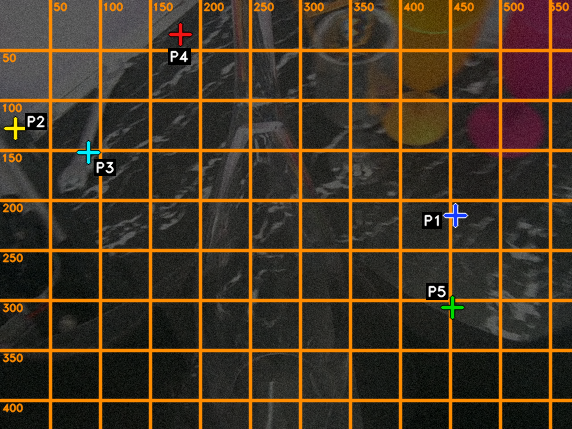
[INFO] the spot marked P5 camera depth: 0.367 m.
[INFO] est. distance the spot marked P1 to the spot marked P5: 0.095 m.
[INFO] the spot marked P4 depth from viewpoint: 0.592 m.
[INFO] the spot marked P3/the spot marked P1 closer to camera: The spot marked P1.
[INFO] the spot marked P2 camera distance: 0.608 m.
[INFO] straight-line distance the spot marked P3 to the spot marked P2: 0.181 m.
